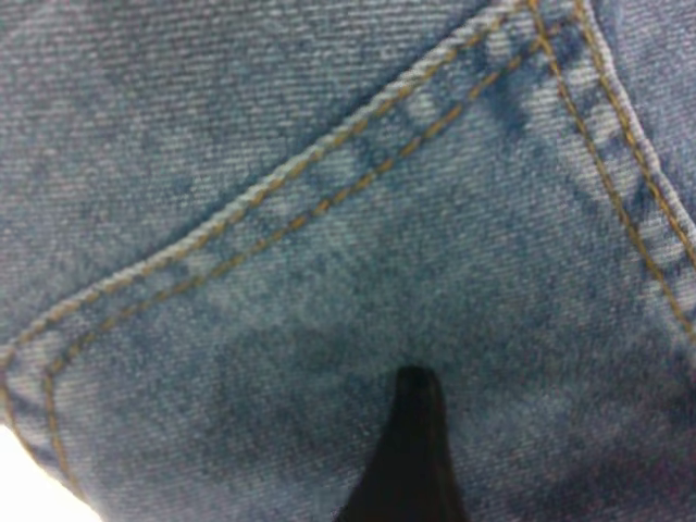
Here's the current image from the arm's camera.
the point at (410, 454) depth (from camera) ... 0.094 metres.
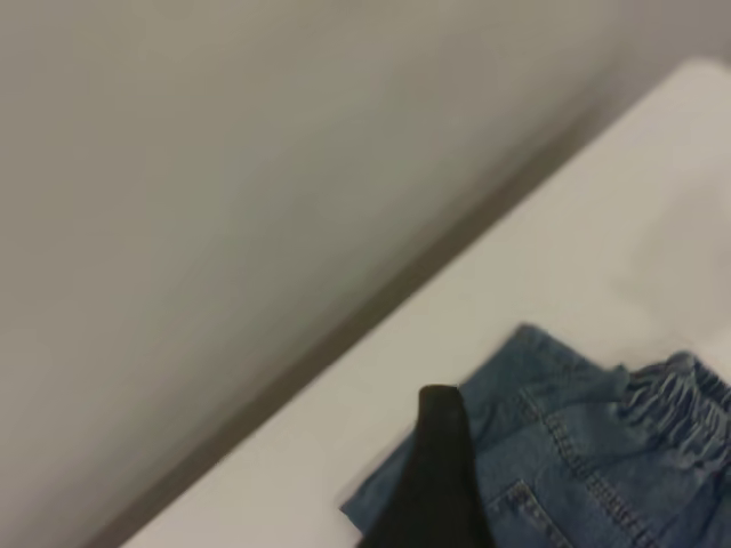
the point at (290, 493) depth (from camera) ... 0.558 metres.
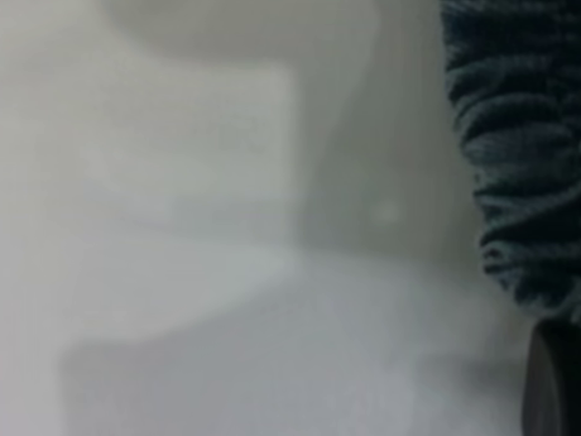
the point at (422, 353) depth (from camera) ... 0.157 metres.
